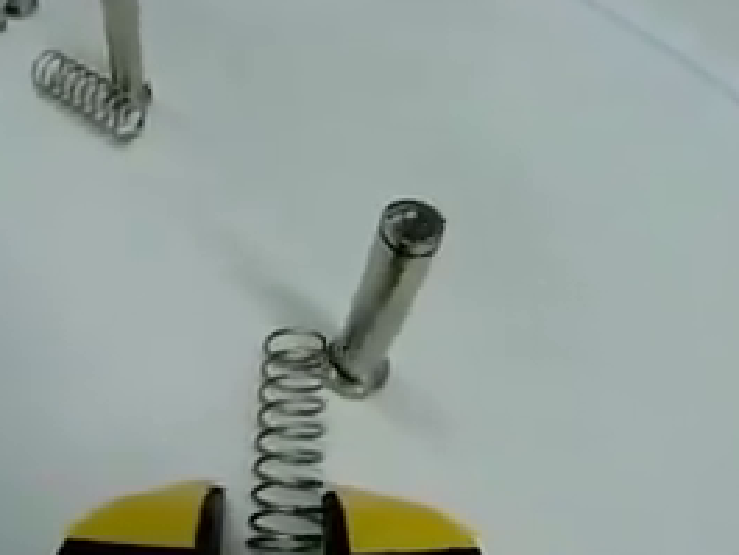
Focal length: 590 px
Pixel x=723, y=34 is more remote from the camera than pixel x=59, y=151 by 7.7 in.
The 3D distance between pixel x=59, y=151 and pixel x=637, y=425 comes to 7.9 in.
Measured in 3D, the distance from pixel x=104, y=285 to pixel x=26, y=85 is 4.1 in.
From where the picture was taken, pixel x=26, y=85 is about 7.5 in away.
